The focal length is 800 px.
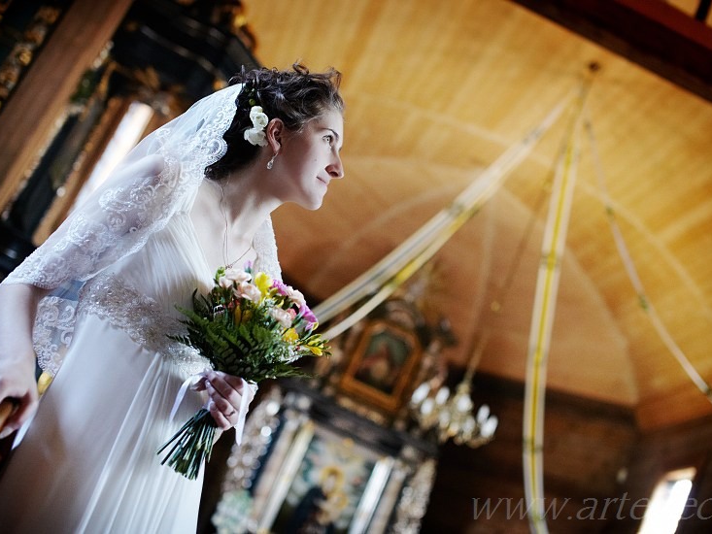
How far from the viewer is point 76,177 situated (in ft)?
22.1

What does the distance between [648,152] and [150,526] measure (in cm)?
795

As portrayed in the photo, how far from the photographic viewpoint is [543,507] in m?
11.5

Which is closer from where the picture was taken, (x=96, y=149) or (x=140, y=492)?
(x=140, y=492)

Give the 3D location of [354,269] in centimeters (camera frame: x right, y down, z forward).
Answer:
(-3, 4, 1342)

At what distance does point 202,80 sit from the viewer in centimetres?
609

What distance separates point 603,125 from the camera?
8723 mm

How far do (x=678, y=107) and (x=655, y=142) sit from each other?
2.05 ft

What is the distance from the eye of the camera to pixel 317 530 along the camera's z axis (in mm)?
11820

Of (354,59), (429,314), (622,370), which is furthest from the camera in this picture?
(429,314)

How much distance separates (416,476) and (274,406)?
253 centimetres

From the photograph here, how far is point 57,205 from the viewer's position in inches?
251

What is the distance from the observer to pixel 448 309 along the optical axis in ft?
46.0

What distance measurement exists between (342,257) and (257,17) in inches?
242

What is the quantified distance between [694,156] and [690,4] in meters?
1.81

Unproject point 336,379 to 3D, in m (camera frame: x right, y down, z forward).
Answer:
(-0.31, 1.82, 13.00)

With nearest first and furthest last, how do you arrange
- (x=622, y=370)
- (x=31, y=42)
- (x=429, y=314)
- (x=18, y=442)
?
(x=18, y=442), (x=31, y=42), (x=622, y=370), (x=429, y=314)

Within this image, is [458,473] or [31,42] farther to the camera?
[458,473]

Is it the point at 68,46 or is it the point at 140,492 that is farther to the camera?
the point at 68,46

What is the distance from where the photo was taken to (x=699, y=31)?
16.6ft

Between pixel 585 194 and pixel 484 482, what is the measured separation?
520 centimetres

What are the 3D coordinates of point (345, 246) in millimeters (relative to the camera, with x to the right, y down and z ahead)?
(-174, -342, 13148)

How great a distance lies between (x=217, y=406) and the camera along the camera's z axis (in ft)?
5.76
